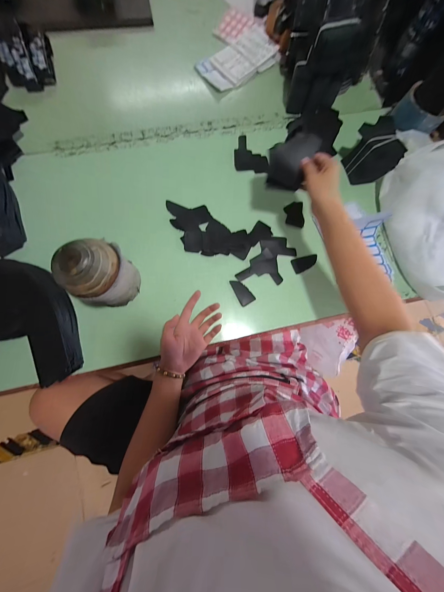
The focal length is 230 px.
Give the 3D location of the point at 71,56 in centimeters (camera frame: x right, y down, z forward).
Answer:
(-39.3, -62.6, 59.4)

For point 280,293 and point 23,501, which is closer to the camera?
point 280,293

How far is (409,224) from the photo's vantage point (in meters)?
0.509

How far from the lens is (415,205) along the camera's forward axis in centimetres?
49.2

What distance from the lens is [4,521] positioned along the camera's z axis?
0.972 meters

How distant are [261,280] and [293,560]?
427 millimetres

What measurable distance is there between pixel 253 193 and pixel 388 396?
1.595 ft

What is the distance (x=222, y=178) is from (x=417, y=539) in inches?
24.88

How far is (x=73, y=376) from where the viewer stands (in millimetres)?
467

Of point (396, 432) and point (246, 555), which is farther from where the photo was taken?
point (396, 432)

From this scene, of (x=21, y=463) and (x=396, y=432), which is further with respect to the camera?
(x=21, y=463)

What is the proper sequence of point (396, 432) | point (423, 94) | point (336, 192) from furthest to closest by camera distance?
1. point (423, 94)
2. point (336, 192)
3. point (396, 432)

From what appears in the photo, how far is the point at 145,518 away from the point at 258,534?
0.363ft

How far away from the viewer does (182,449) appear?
0.898 ft

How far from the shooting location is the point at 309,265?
538 millimetres

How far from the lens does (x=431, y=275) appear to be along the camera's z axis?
0.499 metres

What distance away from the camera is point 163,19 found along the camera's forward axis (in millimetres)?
637

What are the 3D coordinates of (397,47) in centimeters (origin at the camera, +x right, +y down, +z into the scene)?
(46.6, -66.1, 60.5)

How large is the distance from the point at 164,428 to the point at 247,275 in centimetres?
34.6

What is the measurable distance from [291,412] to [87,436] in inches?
18.06

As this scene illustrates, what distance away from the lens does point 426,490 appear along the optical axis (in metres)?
0.156

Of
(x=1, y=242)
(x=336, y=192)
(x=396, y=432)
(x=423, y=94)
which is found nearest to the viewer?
(x=396, y=432)

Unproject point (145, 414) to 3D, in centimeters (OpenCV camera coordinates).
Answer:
(-14.0, 21.5, 41.5)
